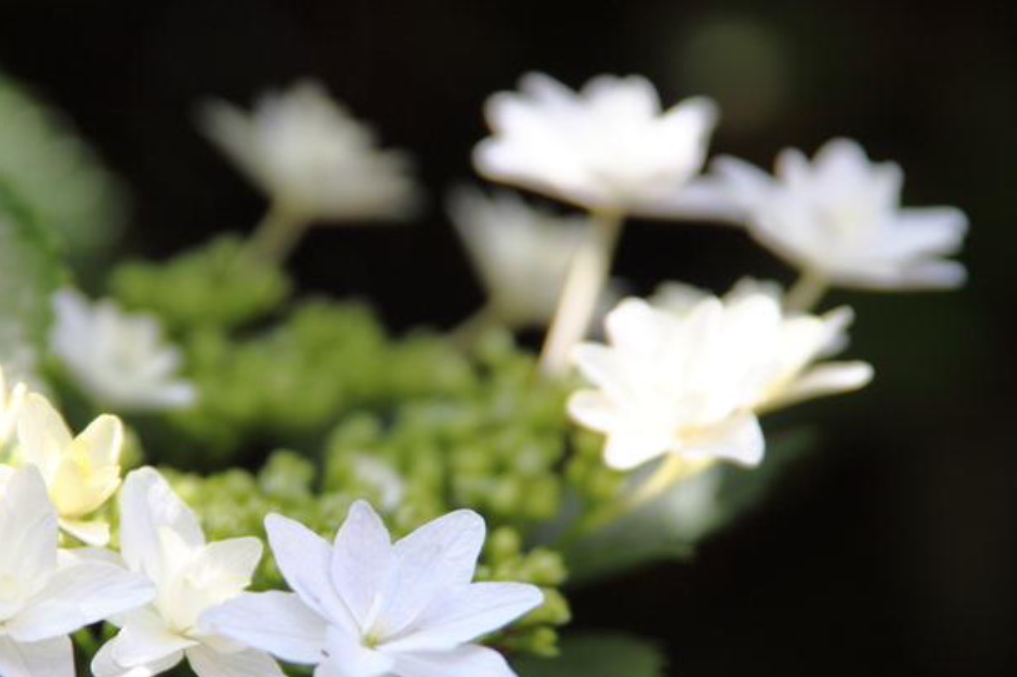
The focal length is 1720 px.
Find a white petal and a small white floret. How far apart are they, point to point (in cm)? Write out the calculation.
White petal: at (469, 614), depth ≈ 19.7 cm
Small white floret: at (382, 621), depth ≈ 19.8 cm
Gap in the image plane ≈ 1.0 cm
Depth gap = 19.8 − 19.7 = 0.1 cm
Straight-line distance = √(gap in the image plane² + depth gap²) = √(1.0² + 0.1²) = 1.0 cm
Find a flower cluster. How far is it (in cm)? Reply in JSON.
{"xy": [14, 569], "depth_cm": 19.5}
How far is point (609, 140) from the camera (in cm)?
27.8
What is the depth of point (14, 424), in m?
0.21
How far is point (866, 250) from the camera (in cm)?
27.0
